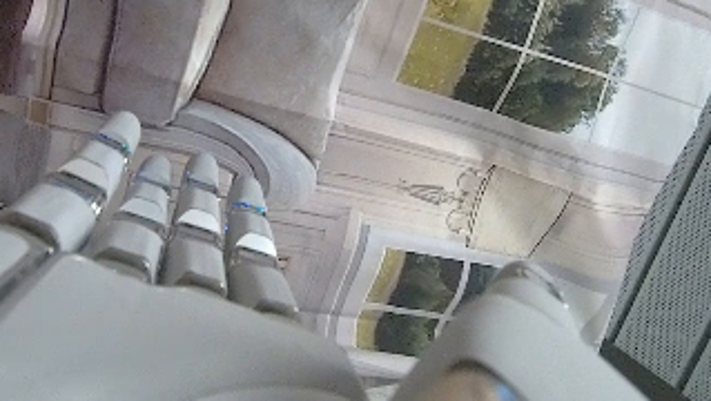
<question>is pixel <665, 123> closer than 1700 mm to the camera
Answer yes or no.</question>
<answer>yes</answer>
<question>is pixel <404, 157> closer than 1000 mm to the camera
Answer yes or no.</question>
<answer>yes</answer>
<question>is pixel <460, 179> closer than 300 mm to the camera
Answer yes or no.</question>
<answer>no</answer>
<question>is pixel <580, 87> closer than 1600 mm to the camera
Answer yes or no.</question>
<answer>yes</answer>
